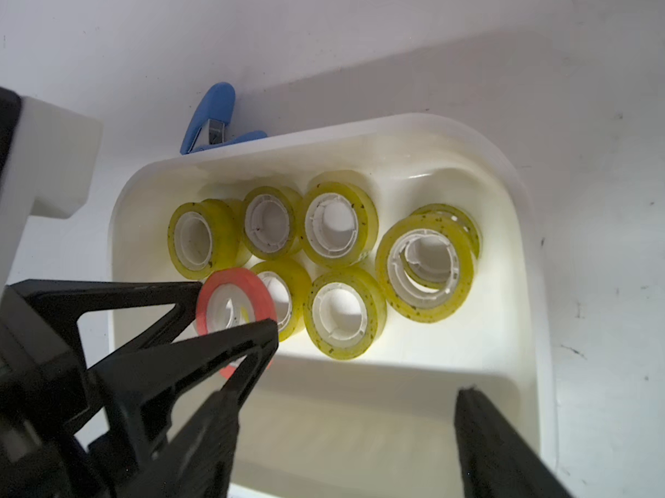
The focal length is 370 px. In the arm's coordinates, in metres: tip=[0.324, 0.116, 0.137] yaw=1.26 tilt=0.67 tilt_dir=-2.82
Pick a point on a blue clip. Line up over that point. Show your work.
Blue clip: pixel (211, 118)
Where the gripper would land: (426, 322)
Gap right in the image ≈ -0.157 m
Gap up in the image ≈ 0.115 m
Image right, in the arm's axes = (cos(yaw), sin(yaw)) = (cos(1.26), sin(1.26)) = (0.306, 0.952)
Image up, in the arm's axes = (-sin(yaw), cos(yaw)) = (-0.952, 0.306)
Move = gap right × image right + gap up × image up = -0.157 × (0.306, 0.952) + 0.115 × (-0.952, 0.306) = (-0.158, -0.114) m
Goal = tip + move = (0.324, 0.116) + (-0.158, -0.114) = (0.166, 0.002) m
Distance to move = √((-0.158)² + (-0.114)²) = 0.195 m
Lined up already (within 0.02 m)? 0.195 ≥ 0.02, so no
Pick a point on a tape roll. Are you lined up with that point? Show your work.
Tape roll: pixel (347, 301)
Where the gripper would land: (426, 322)
Gap right in the image ≈ -0.058 m
Gap up in the image ≈ -0.001 m
Image right, in the arm's axes = (cos(yaw), sin(yaw)) = (cos(1.26), sin(1.26)) = (0.306, 0.952)
Image up, in the arm's axes = (-sin(yaw), cos(yaw)) = (-0.952, 0.306)
Move = gap right × image right + gap up × image up = -0.058 × (0.306, 0.952) + (-0.001) × (-0.952, 0.306) = (-0.017, -0.056) m
Goal = tip + move = (0.324, 0.116) + (-0.017, -0.056) = (0.307, 0.060) m
Distance to move = √((-0.017)² + (-0.056)²) = 0.059 m
Lined up (within 0.02 m)? 0.059 ≥ 0.02, so no
